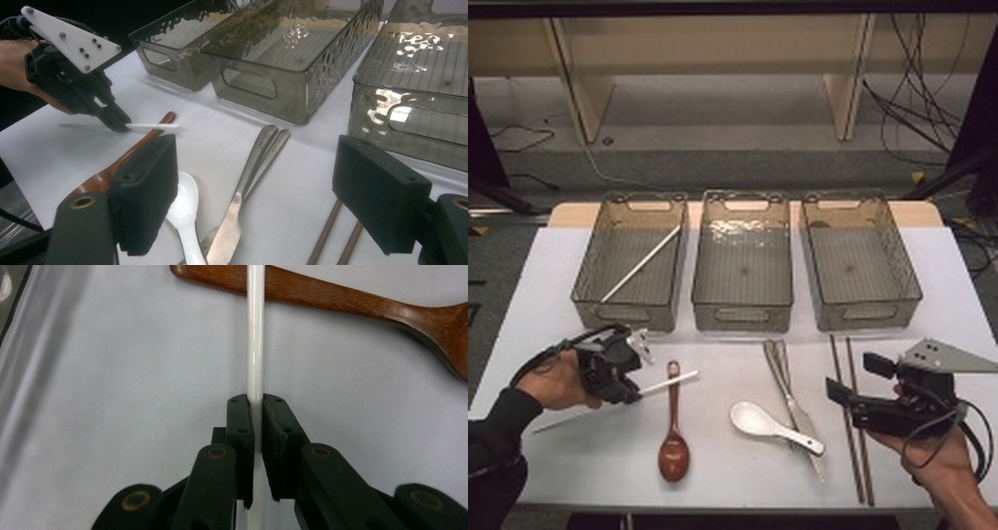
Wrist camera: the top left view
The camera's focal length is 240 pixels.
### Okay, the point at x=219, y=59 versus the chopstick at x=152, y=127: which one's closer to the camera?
the point at x=219, y=59

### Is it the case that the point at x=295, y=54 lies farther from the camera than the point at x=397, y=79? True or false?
true

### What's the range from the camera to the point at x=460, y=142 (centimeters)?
~19.1 centimetres

